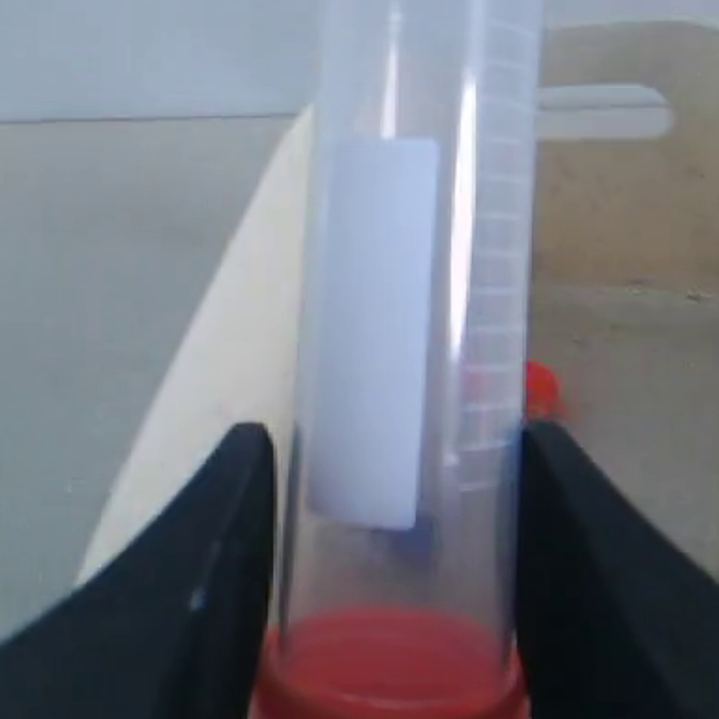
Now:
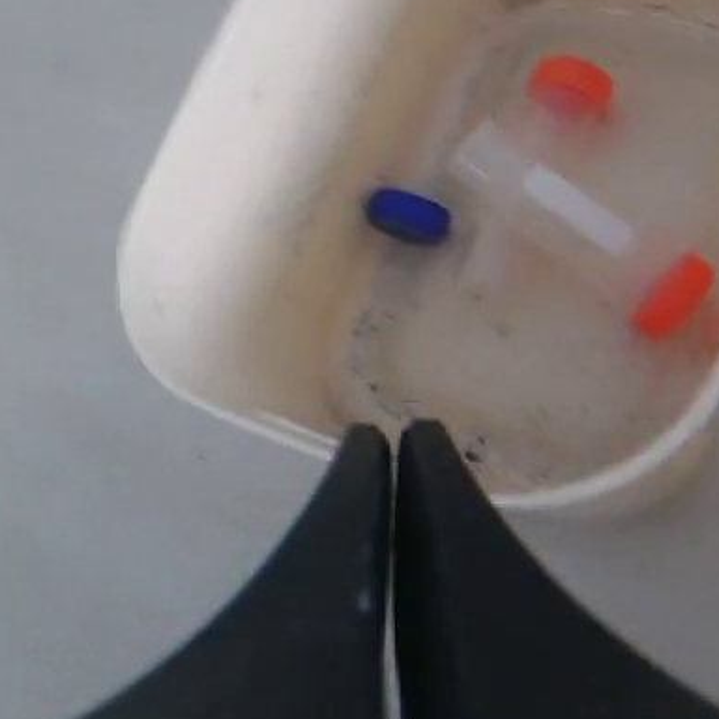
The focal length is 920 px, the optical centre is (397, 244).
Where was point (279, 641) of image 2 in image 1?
on the gripper
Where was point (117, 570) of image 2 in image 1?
out of view
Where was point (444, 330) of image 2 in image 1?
hidden
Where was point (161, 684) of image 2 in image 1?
on the gripper
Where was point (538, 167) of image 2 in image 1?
hidden
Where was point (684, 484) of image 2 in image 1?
out of view
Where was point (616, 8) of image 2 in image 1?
[596, 285]
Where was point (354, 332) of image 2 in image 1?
hidden
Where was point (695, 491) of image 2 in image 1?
out of view
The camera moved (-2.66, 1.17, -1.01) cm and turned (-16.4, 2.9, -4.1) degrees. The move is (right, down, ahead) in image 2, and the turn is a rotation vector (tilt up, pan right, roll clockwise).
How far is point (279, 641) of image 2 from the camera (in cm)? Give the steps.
Match in image 1: it moves with the camera, so can't triangulate
Depth ≈ 7.0 cm
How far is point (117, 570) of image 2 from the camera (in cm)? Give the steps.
Match in image 1: out of view, so can't triangulate
Depth ≈ 38.2 cm
